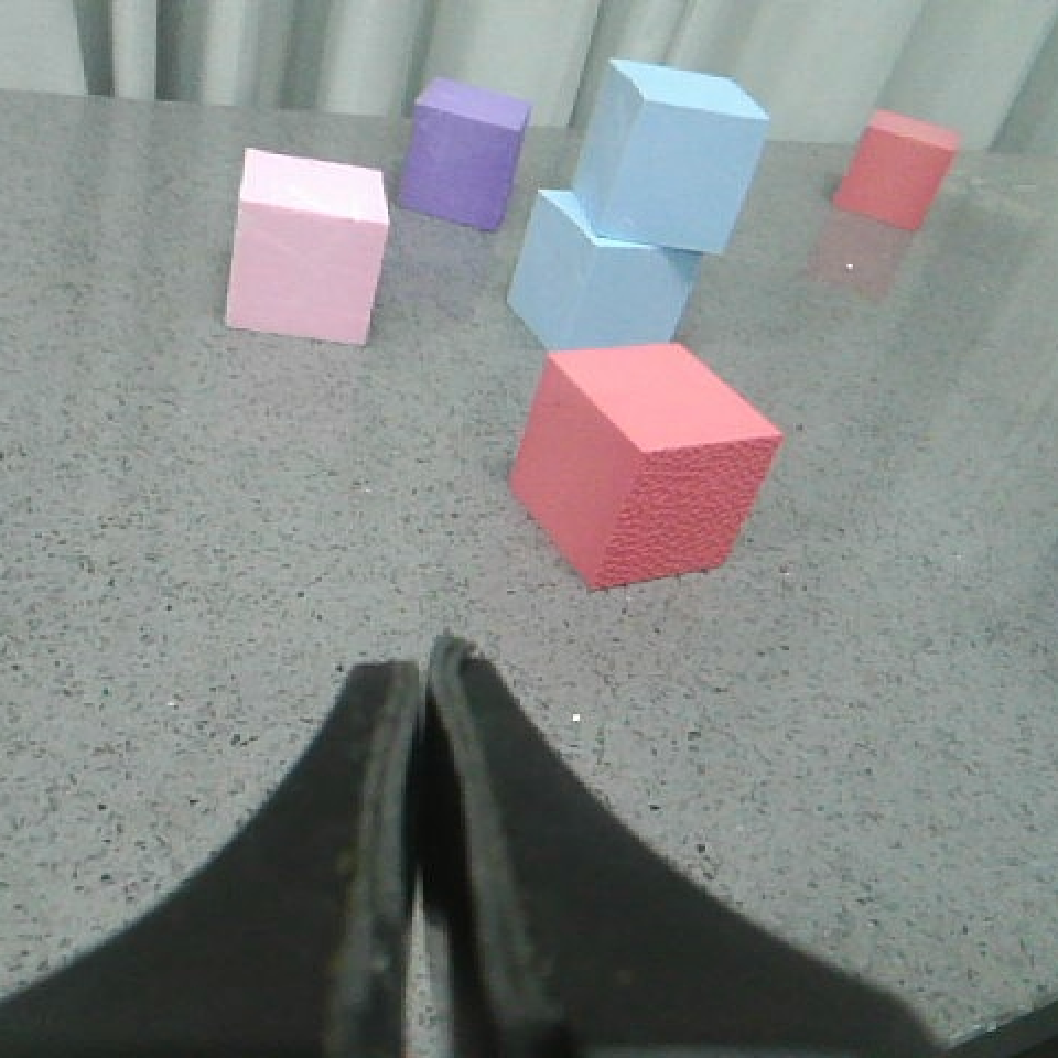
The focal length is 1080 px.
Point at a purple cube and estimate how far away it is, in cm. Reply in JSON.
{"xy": [466, 144], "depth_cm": 59.4}
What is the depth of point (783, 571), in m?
0.406
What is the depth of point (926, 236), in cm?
76.7
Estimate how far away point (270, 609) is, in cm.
33.6
